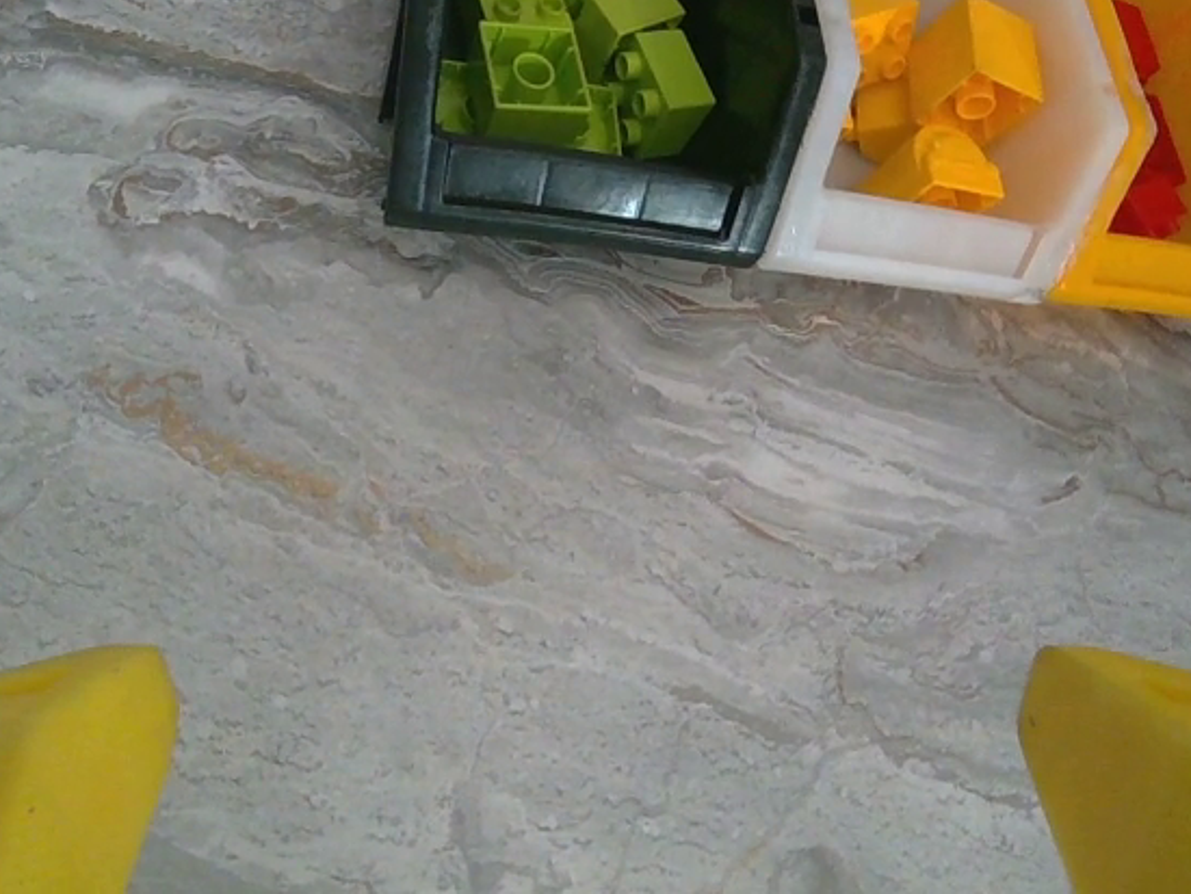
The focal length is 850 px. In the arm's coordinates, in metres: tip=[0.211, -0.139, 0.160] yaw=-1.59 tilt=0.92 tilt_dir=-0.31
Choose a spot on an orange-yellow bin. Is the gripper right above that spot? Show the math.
Orange-yellow bin: pixel (1159, 280)
Where the gripper would land: (400, 728)
Gap right in the picture ~ 0.272 m
Gap up in the picture ~ 0.163 m
Picture right, in the arm's axes = (cos(yaw), sin(yaw)) = (cos(-1.59), sin(-1.59)) = (-0.019, -1.000)
Picture up, in the arm's axes = (-sin(yaw), cos(yaw)) = (1.000, -0.019)
Move = gap right * picture right + gap up * picture up = 0.272 * (-0.019, -1.000) + 0.163 * (1.000, -0.019) = (0.158, -0.275) m
Goal = tip + move = (0.211, -0.139) + (0.158, -0.275) = (0.369, -0.414) m
Distance to move = sqrt(0.158**2 + (-0.275)**2) = 0.317 m
Lined up (within 0.02 m)? 0.317 >= 0.02, so no
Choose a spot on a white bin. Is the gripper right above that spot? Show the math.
White bin: pixel (899, 243)
Where the gripper would land: (400, 728)
Gap right in the picture ~ 0.147 m
Gap up in the picture ~ 0.154 m
Picture right, in the arm's axes = (cos(yaw), sin(yaw)) = (cos(-1.59), sin(-1.59)) = (-0.019, -1.000)
Picture up, in the arm's axes = (-sin(yaw), cos(yaw)) = (1.000, -0.019)
Move = gap right * picture right + gap up * picture up = 0.147 * (-0.019, -1.000) + 0.154 * (1.000, -0.019) = (0.151, -0.150) m
Goal = tip + move = (0.211, -0.139) + (0.151, -0.150) = (0.362, -0.289) m
Distance to move = sqrt(0.151**2 + (-0.150)**2) = 0.213 m
Lined up (within 0.02 m)? 0.213 >= 0.02, so no
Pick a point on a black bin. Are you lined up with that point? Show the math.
Black bin: pixel (574, 193)
Where the gripper would land: (400, 728)
Gap right in the picture ~ 0.031 m
Gap up in the picture ~ 0.147 m
Picture right, in the arm's axes = (cos(yaw), sin(yaw)) = (cos(-1.59), sin(-1.59)) = (-0.019, -1.000)
Picture up, in the arm's axes = (-sin(yaw), cos(yaw)) = (1.000, -0.019)
Move = gap right * picture right + gap up * picture up = 0.031 * (-0.019, -1.000) + 0.147 * (1.000, -0.019) = (0.146, -0.034) m
Goal = tip + move = (0.211, -0.139) + (0.146, -0.034) = (0.357, -0.173) m
Distance to move = sqrt(0.146**2 + (-0.034)**2) = 0.150 m
Lined up (within 0.02 m)? 0.150 >= 0.02, so no
